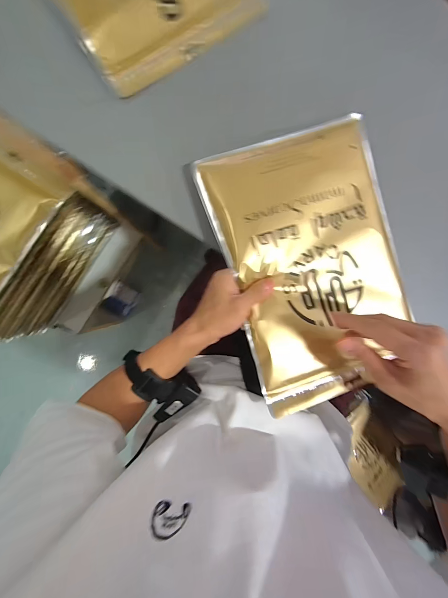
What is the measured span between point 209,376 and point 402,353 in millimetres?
296

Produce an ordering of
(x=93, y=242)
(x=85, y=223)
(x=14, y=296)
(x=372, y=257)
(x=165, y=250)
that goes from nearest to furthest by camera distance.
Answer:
1. (x=372, y=257)
2. (x=14, y=296)
3. (x=85, y=223)
4. (x=93, y=242)
5. (x=165, y=250)

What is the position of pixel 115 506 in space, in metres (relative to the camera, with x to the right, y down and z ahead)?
(-0.084, 0.161, 0.202)

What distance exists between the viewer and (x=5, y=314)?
53.7 centimetres

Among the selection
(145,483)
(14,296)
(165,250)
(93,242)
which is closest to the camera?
(145,483)

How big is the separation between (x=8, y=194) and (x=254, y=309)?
50.6 centimetres

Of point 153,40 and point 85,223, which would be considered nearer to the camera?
point 153,40

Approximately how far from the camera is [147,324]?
1.087 metres

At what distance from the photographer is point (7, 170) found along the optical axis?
493mm

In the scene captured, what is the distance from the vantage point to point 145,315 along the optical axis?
1.077m

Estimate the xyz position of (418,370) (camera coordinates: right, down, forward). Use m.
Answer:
(0.178, 0.065, 0.238)

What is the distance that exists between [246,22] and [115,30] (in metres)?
0.175

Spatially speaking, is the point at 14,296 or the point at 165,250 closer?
the point at 14,296

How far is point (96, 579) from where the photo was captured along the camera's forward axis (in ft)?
0.535

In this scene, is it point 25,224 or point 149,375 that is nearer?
point 149,375

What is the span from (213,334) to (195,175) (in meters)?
0.214

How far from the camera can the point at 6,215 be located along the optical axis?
48.0 centimetres

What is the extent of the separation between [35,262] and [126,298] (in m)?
0.504

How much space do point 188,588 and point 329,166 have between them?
44.1 centimetres

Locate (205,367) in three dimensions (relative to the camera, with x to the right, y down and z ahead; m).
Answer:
(-0.032, 0.122, 0.461)

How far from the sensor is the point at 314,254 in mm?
351

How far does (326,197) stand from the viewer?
0.346m

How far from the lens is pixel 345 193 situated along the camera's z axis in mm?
350
